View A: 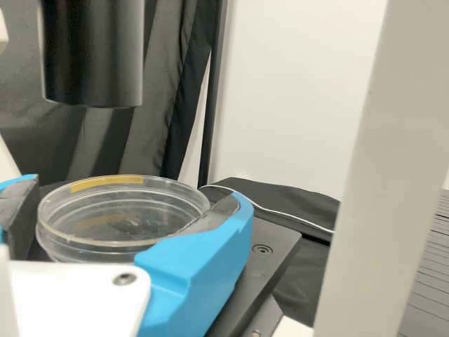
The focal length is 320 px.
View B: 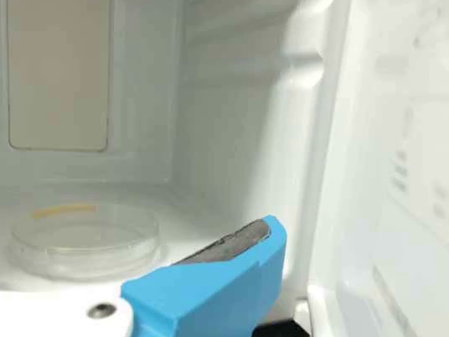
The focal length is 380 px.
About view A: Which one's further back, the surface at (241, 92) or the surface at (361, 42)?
the surface at (241, 92)
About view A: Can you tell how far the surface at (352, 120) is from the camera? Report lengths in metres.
0.863 metres
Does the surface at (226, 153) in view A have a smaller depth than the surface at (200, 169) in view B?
no
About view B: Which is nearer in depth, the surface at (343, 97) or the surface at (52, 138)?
the surface at (343, 97)
